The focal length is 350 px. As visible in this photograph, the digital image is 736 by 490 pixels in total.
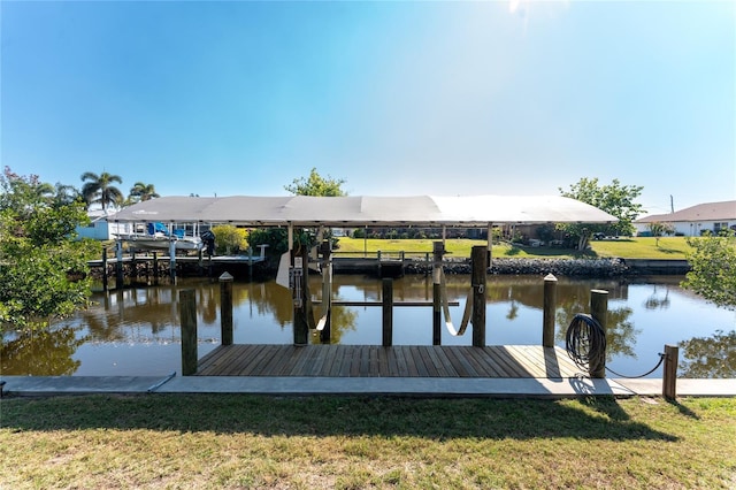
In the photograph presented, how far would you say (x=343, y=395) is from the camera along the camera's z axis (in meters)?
3.97

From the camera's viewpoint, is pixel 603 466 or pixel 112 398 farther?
pixel 112 398

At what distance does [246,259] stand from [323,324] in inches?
612

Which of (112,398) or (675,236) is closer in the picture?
(112,398)

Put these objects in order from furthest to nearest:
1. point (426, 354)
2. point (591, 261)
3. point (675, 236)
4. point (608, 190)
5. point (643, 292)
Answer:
point (675, 236) → point (608, 190) → point (591, 261) → point (643, 292) → point (426, 354)

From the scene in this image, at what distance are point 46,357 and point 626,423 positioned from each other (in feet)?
33.5

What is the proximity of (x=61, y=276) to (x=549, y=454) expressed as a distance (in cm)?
920

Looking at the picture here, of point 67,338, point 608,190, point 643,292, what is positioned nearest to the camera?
point 67,338

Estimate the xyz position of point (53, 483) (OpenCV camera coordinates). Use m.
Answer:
(-2.23, 1.69, 2.46)

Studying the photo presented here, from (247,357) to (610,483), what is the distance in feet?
14.7

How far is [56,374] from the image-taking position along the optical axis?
657 cm

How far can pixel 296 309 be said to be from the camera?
573 cm

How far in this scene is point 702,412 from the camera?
3.61 meters

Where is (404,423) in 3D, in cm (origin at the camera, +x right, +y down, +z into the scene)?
(35, 173, 335)

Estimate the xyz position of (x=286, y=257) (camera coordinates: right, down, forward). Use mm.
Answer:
(-1321, 197, 5652)

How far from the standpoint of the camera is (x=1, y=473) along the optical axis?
101 inches

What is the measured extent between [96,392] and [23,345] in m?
6.36

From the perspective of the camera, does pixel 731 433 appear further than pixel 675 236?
No

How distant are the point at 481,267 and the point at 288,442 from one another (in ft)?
12.5

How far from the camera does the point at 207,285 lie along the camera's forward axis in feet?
57.7

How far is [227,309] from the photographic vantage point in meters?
5.82

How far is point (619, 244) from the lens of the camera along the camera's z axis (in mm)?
30062

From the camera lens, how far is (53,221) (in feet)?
25.9
